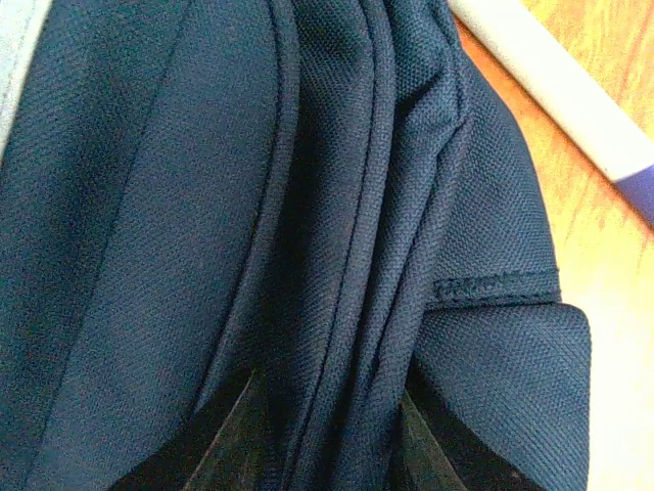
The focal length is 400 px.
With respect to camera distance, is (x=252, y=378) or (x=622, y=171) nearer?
(x=252, y=378)

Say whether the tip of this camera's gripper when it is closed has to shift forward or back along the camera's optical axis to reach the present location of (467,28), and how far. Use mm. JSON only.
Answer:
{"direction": "forward", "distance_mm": 22}

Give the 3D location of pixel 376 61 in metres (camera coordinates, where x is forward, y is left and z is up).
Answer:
(0.089, -0.012, 0.042)

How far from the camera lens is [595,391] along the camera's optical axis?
0.379 ft

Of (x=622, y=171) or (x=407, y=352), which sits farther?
(x=622, y=171)

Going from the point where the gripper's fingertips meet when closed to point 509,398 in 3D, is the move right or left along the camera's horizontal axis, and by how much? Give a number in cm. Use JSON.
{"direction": "right", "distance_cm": 4.1}

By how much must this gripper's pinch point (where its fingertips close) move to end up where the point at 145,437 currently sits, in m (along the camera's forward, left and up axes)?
(0.002, 0.044, -0.012)

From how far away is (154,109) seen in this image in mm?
87

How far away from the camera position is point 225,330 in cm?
9.2

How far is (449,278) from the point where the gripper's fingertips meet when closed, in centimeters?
4.0

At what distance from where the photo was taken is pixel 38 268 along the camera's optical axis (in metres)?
0.09

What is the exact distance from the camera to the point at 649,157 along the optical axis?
3.99 inches

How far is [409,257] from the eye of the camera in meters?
0.09

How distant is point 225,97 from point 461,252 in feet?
0.21

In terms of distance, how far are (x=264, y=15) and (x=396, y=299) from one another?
2.72 inches

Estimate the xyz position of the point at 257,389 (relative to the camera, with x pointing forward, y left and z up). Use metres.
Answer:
(0.081, 0.013, -0.029)

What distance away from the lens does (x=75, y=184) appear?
0.276ft

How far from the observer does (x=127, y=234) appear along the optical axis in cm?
9.1

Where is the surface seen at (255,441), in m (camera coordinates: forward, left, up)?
(0.080, 0.013, -0.039)

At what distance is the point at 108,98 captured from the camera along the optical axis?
0.08 meters

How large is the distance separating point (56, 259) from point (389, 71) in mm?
85

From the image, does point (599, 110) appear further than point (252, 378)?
Yes

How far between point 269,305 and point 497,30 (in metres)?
0.10

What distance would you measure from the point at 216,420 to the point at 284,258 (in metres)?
0.04
